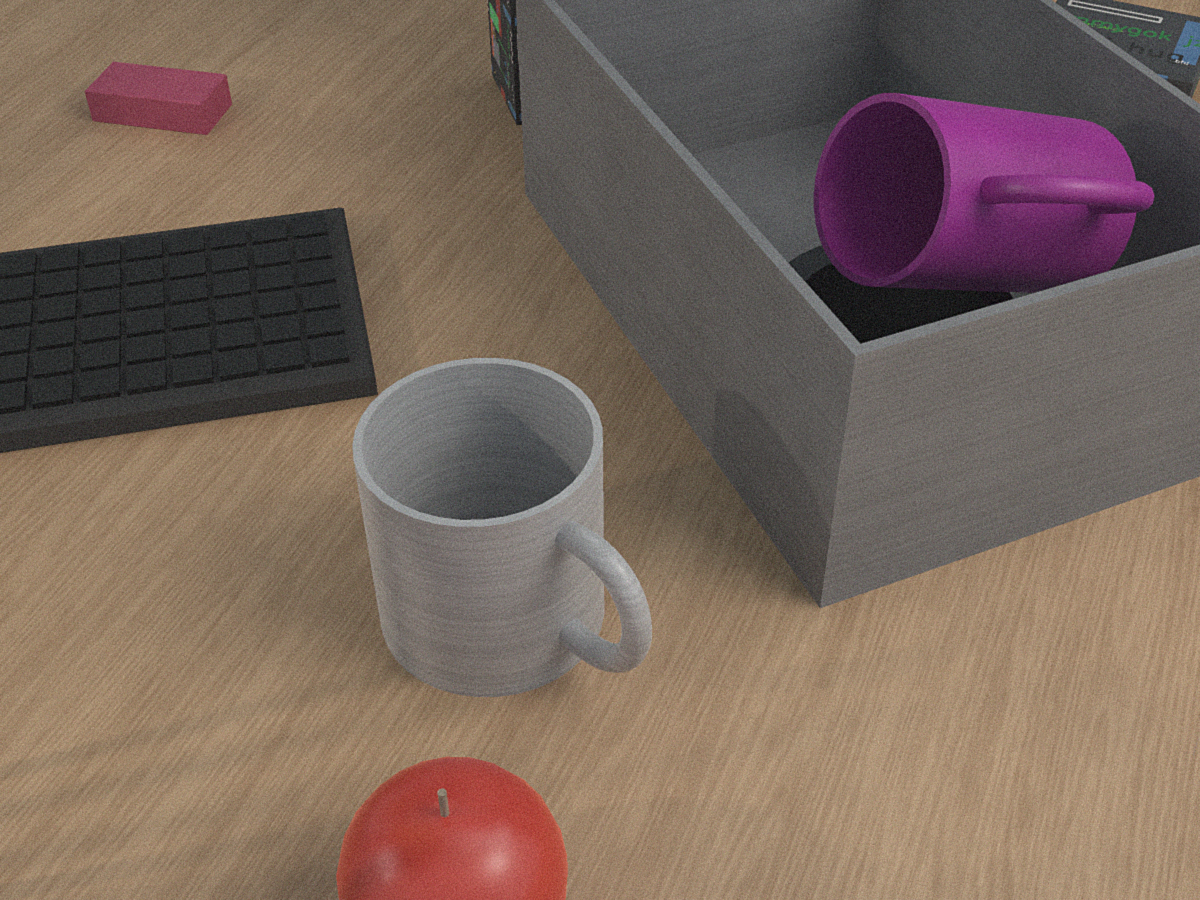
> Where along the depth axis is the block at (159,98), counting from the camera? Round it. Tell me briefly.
The estimated depth of the block at (159,98) from the camera is 79 centimetres.
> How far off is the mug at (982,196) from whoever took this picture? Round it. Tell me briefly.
In this image, the depth of the mug at (982,196) is roughly 52 centimetres.
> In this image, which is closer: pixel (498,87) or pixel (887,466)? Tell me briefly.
Between pixel (498,87) and pixel (887,466), the one closer to the camera is pixel (887,466).
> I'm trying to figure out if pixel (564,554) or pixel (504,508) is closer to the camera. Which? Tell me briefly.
The nearer to the camera, of pixel (564,554) and pixel (504,508), is pixel (564,554).
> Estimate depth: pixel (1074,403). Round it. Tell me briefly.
Measured from the camera, pixel (1074,403) is 53 centimetres away.
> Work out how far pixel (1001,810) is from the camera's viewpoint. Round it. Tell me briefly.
Along the camera's viewing axis, pixel (1001,810) is 49 centimetres out.
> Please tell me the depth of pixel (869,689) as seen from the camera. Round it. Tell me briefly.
The camera is separated from pixel (869,689) by 52 centimetres.
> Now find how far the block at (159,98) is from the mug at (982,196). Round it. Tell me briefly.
Measured in 3D, the distance from the mug at (982,196) to the block at (159,98) is 46 centimetres.
